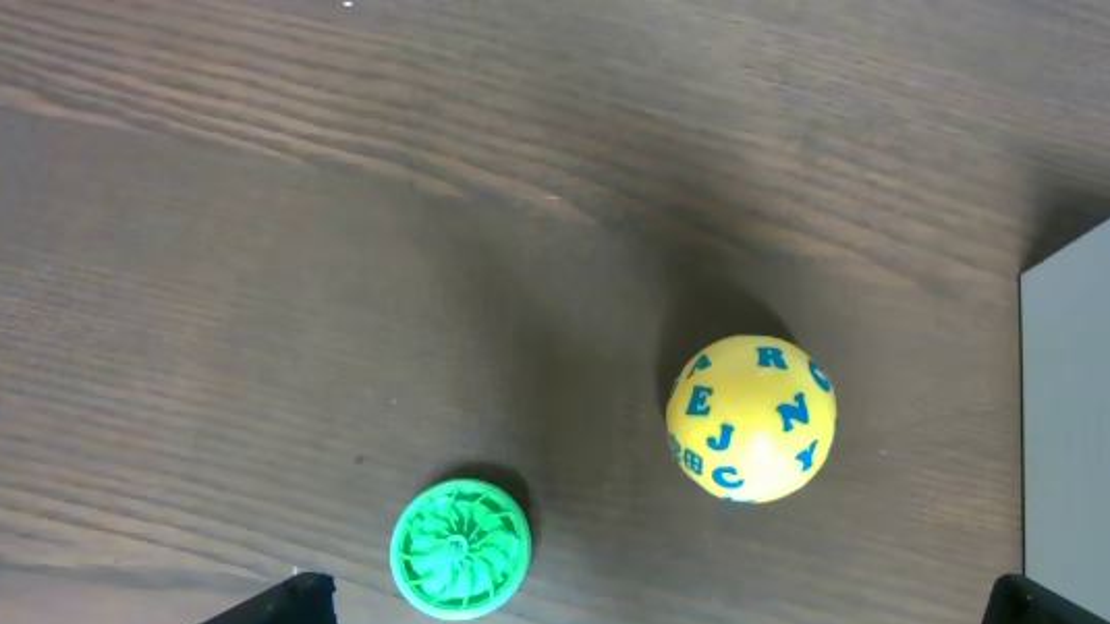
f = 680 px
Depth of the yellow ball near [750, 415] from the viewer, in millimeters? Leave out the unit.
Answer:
237
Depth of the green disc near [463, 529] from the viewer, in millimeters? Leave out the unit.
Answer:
255
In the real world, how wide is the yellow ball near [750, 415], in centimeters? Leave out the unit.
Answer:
6.2
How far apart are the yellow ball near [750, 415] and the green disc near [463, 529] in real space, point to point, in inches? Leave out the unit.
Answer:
4.6
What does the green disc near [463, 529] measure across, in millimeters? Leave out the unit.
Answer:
51
